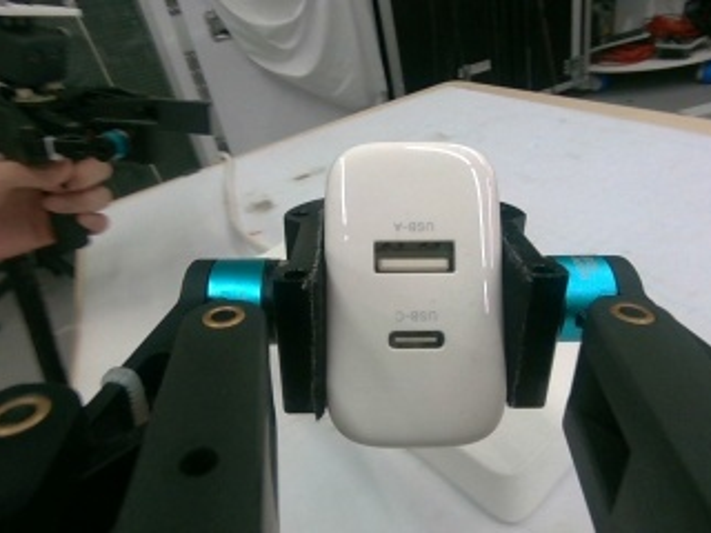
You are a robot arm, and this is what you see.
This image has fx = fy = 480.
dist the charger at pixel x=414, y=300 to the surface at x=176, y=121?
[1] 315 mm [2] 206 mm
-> [1] 315 mm
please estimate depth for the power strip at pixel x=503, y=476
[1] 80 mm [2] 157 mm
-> [2] 157 mm
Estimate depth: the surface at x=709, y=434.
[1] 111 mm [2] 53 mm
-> [2] 53 mm
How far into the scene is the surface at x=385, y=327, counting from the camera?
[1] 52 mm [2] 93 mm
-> [2] 93 mm
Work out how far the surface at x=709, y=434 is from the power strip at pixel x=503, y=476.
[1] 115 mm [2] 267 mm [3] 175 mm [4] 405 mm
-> [1] 115 mm
